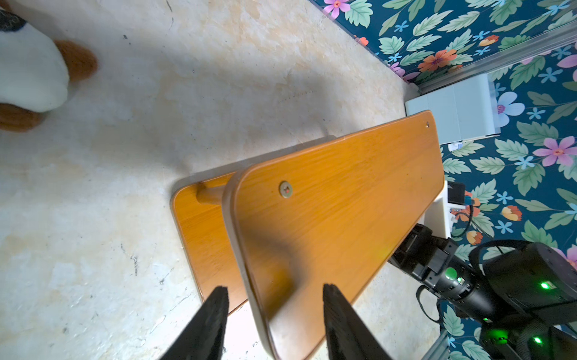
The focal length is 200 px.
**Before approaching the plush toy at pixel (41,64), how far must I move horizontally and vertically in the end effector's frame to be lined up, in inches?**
Left 6 inches, then up 4 inches.

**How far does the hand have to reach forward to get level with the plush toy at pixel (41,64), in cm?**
9 centimetres.

